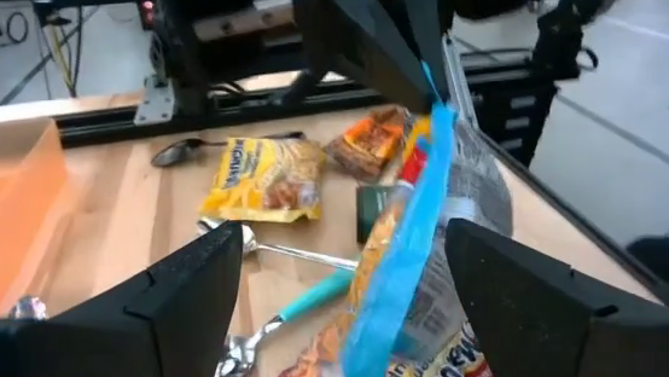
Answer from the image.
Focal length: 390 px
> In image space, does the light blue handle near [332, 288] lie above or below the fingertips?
below
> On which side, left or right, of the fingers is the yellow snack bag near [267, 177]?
left
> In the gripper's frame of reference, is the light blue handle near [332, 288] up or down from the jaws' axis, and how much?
0.145m down
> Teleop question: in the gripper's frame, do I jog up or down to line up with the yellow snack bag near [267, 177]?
down
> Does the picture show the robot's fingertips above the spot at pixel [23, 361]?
yes
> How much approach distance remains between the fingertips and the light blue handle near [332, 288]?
0.167m
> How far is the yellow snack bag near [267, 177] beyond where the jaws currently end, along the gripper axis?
0.276m
